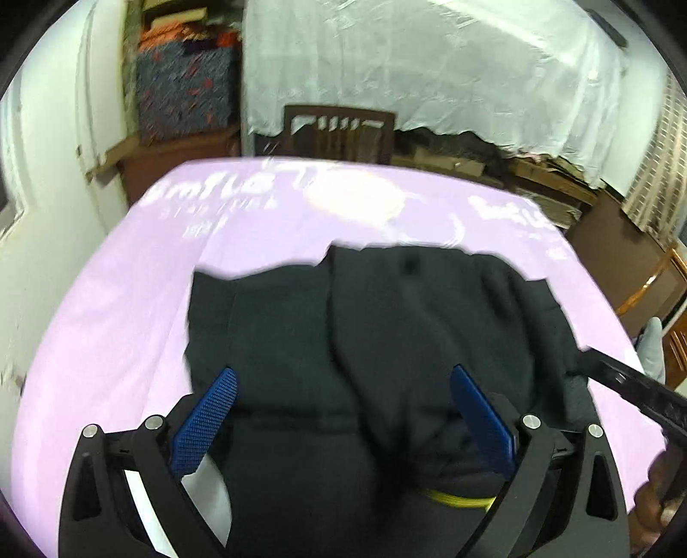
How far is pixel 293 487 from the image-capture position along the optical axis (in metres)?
0.13

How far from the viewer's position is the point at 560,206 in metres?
1.03

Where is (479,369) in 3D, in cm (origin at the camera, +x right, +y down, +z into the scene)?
(9.2, 5.3, 15.8)

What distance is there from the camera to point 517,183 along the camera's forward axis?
0.98 metres

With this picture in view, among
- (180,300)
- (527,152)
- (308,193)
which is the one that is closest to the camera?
(180,300)

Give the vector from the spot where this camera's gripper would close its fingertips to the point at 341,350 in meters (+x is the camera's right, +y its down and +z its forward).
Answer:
(-0.002, 0.004, 0.040)

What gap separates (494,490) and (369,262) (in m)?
0.20

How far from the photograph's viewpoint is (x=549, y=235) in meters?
0.44

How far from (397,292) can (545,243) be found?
17.13 inches

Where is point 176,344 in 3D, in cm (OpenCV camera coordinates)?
(-14.4, 4.5, 18.9)

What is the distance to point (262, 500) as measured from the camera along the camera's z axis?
0.388 ft

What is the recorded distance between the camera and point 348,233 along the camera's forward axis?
0.33 meters

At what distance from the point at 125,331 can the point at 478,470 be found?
1.007 ft

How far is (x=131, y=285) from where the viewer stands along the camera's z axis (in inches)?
8.81

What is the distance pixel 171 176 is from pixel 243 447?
0.49 meters

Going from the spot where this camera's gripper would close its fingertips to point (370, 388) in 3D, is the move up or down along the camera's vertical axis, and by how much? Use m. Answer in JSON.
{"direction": "down", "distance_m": 0.024}

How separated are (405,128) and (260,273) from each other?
93.7 centimetres

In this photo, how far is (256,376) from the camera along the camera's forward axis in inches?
6.12

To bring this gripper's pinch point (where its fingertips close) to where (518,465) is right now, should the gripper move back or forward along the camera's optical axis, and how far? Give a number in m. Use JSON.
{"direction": "back", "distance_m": 0.083}

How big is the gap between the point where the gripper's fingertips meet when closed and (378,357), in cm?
4.1

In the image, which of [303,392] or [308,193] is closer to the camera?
[303,392]

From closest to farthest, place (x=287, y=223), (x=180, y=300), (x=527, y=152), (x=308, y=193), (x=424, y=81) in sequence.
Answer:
(x=180, y=300), (x=287, y=223), (x=308, y=193), (x=424, y=81), (x=527, y=152)

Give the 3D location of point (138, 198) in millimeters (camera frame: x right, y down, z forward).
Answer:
(-1003, -453, 931)

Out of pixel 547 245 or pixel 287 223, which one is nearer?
pixel 287 223

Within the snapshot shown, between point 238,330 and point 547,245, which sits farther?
point 547,245

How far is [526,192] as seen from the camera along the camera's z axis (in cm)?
100.3

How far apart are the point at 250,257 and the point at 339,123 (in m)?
0.64
